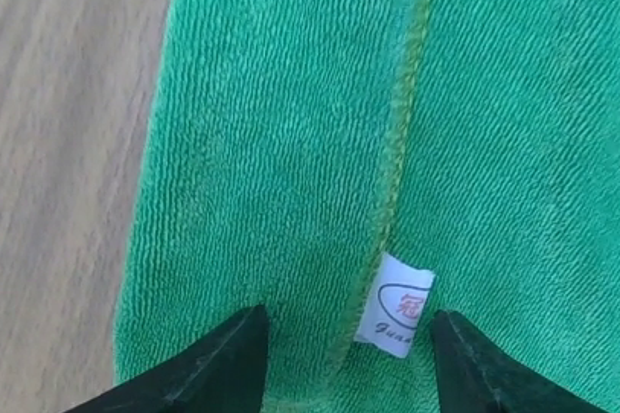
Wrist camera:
How far would the fingers have to move in a straight line to touch the green towel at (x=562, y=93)?
Answer:
Distance is 7.3 centimetres.
I'd like the distance from the camera to the small white tag.
Answer:
The small white tag sits about 15.1 centimetres away.
Is the gripper currently to the right of the small white tag, so that it must move left?
Answer:
nope
